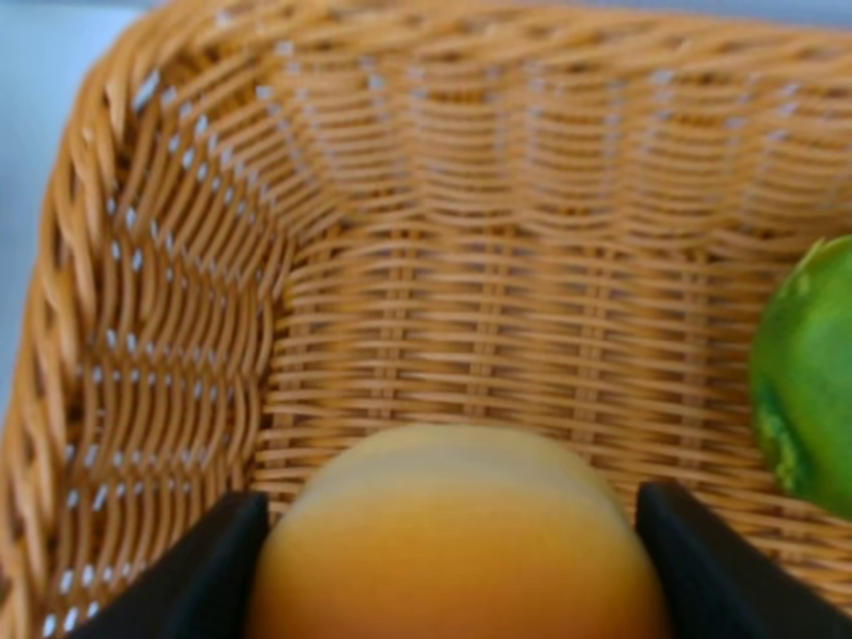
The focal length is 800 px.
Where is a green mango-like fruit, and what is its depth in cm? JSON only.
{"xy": [804, 378], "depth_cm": 15.3}
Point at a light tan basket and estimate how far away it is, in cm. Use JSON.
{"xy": [400, 306], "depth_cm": 20.3}
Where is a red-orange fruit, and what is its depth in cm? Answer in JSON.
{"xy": [459, 533], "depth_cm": 9.8}
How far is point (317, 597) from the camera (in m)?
0.097
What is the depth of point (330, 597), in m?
0.096
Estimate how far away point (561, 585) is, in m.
0.096
